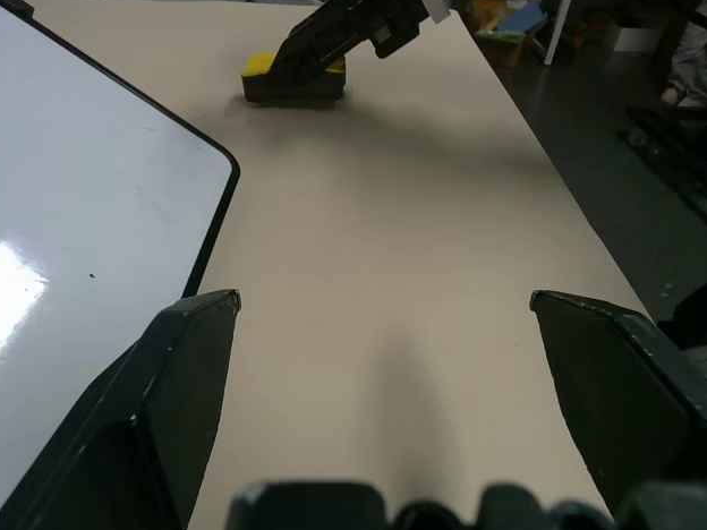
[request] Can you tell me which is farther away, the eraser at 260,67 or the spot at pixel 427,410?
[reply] eraser at 260,67
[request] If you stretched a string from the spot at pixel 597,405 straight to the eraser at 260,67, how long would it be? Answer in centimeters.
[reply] 31.5
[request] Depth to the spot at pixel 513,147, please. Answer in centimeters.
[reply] 31.0
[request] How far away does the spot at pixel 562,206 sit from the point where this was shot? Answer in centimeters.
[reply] 26.2
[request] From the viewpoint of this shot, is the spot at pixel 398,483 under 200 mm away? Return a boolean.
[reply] true
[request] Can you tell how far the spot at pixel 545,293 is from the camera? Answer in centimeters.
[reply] 9.9
